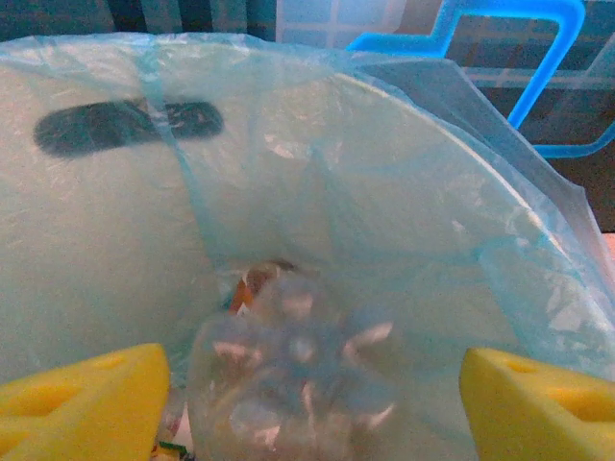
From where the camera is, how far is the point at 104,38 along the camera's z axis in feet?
0.52

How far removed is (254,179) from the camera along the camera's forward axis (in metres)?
0.20

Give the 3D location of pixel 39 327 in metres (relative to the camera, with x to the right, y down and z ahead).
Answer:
(-0.138, 0.050, 0.190)

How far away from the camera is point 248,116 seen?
184mm

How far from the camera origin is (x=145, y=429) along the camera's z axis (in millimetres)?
83

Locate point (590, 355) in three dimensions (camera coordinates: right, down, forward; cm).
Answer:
(7.4, 3.3, 9.7)

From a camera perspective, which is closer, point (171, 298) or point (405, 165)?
point (405, 165)

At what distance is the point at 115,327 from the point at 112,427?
179 mm

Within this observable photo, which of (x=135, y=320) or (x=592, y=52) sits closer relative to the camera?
(x=135, y=320)

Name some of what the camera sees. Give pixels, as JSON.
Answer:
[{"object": "clear bottle", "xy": [298, 375]}]

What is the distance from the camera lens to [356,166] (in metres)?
0.17

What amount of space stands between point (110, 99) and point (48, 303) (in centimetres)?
10.9

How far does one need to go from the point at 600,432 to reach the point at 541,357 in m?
0.06

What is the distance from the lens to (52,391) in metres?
0.07

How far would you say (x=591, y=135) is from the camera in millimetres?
375

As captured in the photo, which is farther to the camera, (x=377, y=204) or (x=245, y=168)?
(x=245, y=168)

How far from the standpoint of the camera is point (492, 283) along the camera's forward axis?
0.417 feet

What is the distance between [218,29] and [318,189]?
5.79 inches
